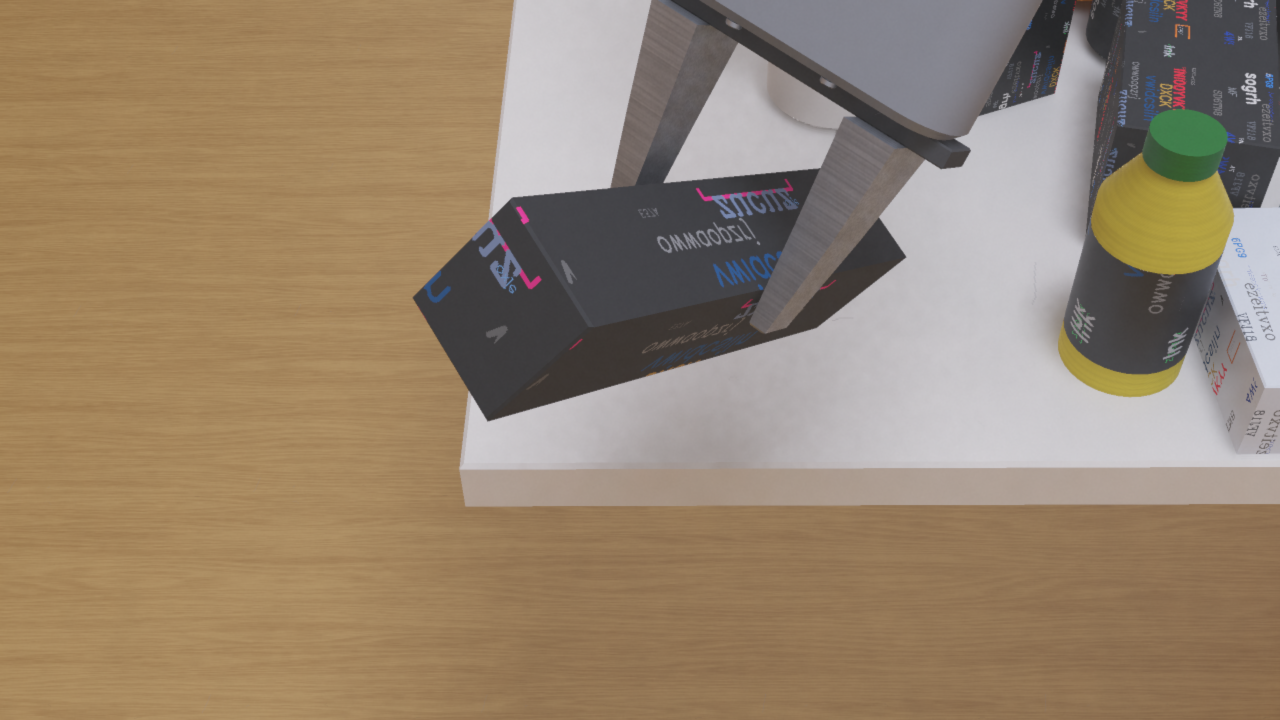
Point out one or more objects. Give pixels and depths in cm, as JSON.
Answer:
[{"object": "bottle", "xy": [1149, 259], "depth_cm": 61.3}]

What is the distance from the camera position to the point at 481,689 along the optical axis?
5.267 feet

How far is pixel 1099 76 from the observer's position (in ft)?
2.732

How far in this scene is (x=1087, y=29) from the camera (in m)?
0.846

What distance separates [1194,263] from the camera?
612 mm

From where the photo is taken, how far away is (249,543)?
68.58 inches

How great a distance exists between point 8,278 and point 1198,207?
181.4 centimetres

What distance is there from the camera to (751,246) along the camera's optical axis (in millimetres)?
444

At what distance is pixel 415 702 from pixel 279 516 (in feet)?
1.018

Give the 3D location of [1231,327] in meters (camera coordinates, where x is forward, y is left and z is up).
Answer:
(0.649, -0.255, 0.014)

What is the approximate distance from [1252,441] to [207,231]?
1.724 meters

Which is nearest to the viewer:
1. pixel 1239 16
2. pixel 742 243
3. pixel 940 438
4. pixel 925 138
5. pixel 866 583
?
pixel 925 138

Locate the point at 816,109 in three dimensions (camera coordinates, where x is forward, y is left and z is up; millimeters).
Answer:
(793, -93, 132)

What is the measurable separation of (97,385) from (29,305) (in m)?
0.195

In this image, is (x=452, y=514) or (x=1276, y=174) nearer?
(x=1276, y=174)

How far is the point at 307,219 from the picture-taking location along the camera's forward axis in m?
2.128

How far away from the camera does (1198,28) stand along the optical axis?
0.732 meters

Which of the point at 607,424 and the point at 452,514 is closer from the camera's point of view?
the point at 607,424
